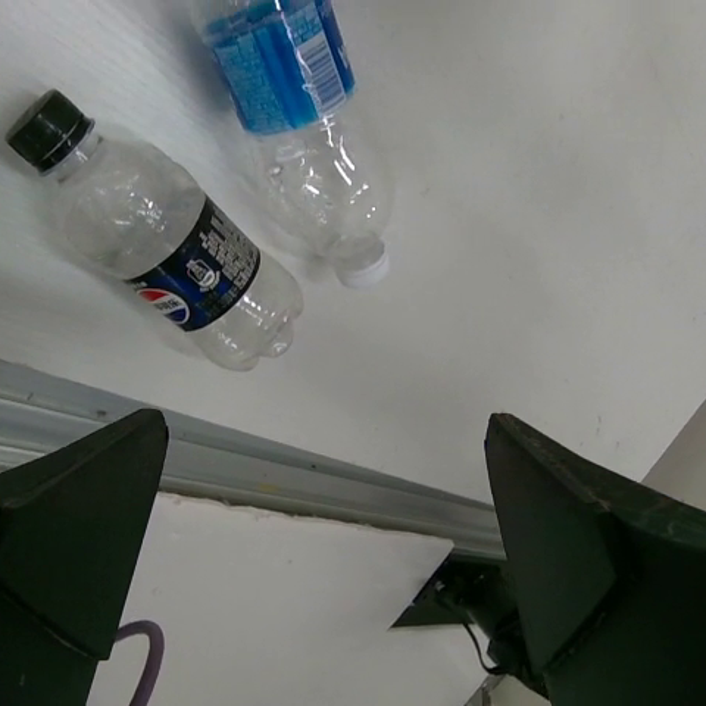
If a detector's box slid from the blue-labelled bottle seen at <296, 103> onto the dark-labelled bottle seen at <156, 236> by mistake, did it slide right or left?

Left.

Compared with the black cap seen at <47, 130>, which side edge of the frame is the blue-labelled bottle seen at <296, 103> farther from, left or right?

Left.

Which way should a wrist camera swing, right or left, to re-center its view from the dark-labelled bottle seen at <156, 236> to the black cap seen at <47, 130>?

Left.

